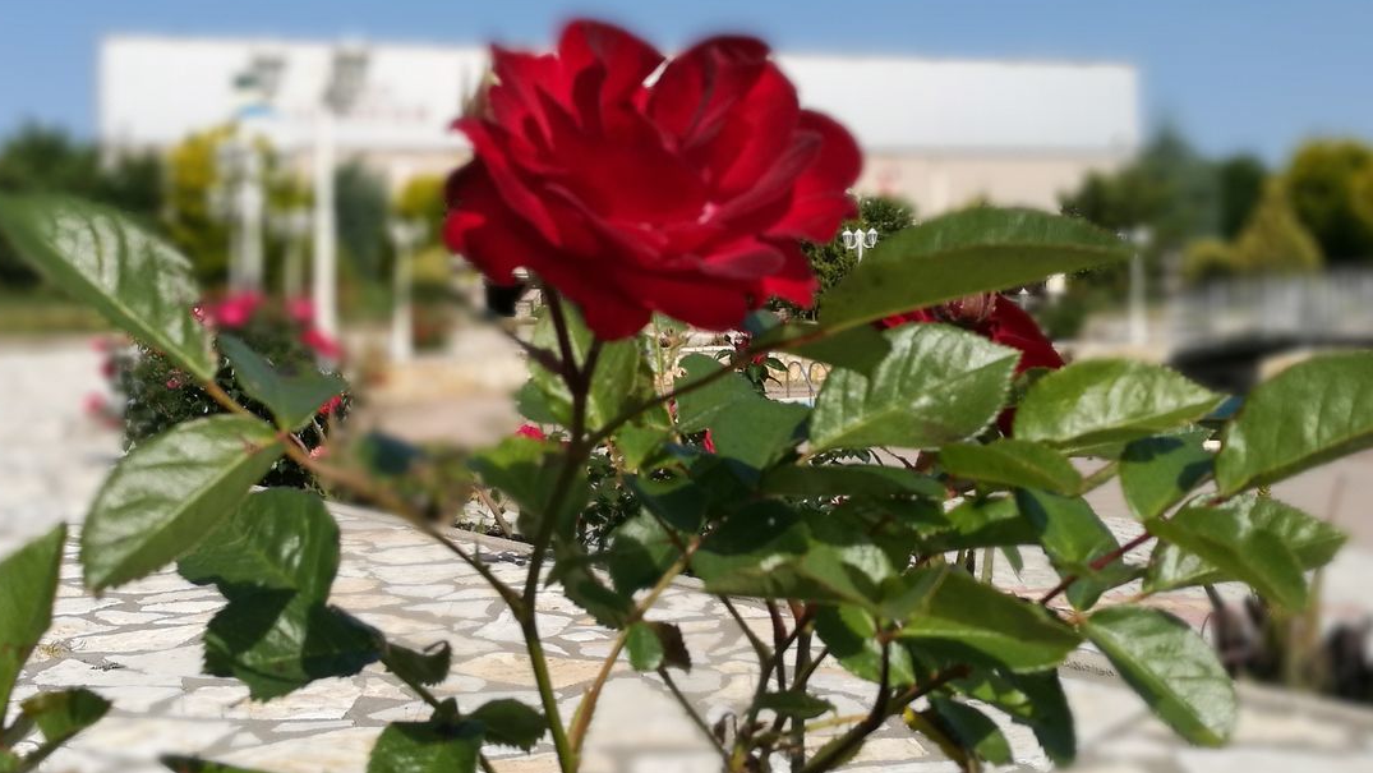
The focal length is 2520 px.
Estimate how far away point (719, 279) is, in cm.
49.3
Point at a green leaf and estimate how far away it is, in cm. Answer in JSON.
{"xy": [964, 261], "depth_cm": 49.9}
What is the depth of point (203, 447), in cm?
50.5
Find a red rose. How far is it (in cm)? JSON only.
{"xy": [649, 179], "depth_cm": 50.0}
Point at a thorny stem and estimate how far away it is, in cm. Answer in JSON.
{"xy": [374, 496], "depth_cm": 49.8}
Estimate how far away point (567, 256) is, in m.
0.50
